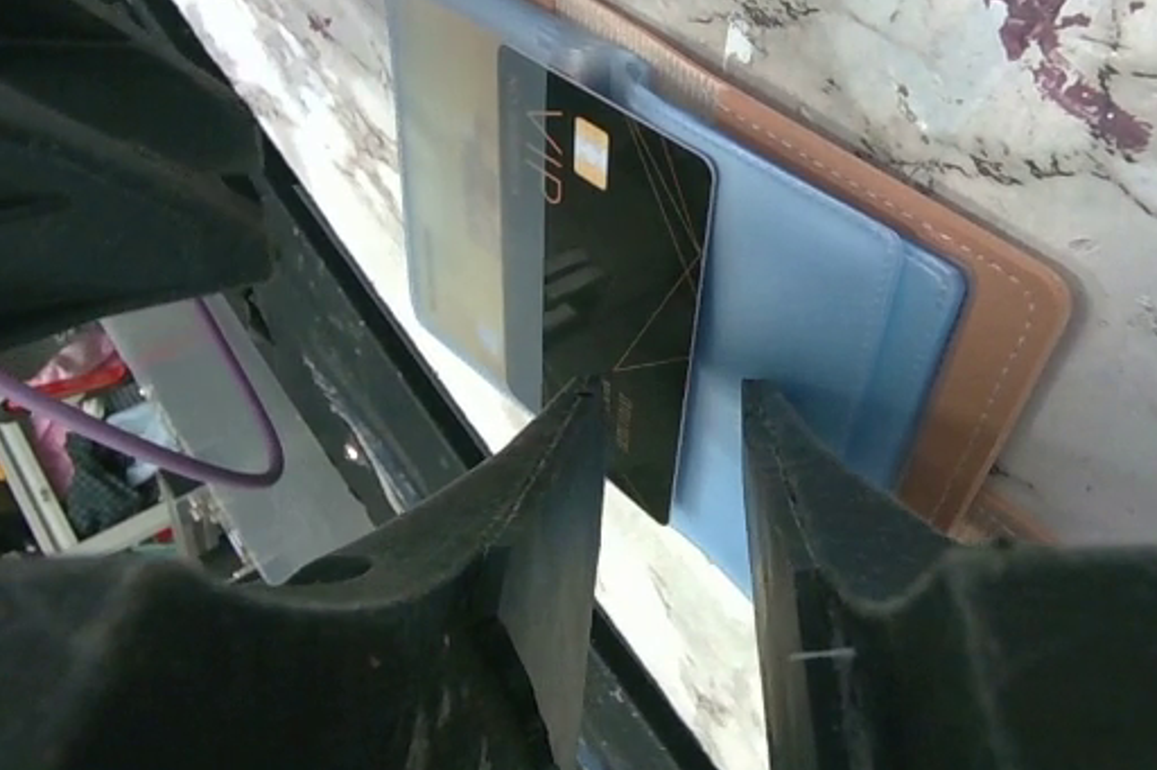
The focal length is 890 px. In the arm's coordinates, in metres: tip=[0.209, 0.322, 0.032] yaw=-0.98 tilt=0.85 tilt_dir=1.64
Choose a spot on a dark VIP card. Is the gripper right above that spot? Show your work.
Dark VIP card: at (606, 202)
Going straight down, the gripper lands at: (710, 376)
Error right in the picture ≈ -0.021 m
Error up in the picture ≈ 0.028 m
Picture right, in the arm's axes = (cos(yaw), sin(yaw)) = (cos(-0.98), sin(-0.98)) = (0.557, -0.830)
Picture up, in the arm's axes = (-sin(yaw), cos(yaw)) = (0.830, 0.557)
Move = error right × picture right + error up × picture up = -0.021 × (0.557, -0.830) + 0.028 × (0.830, 0.557) = (0.012, 0.033) m
New position = tip + move = (0.209, 0.322) + (0.012, 0.033) = (0.221, 0.355) m
Length of the move = √(0.012² + 0.033²) = 0.035 m
Lined up (within 0.02 m)? 0.035 ≥ 0.02, so no
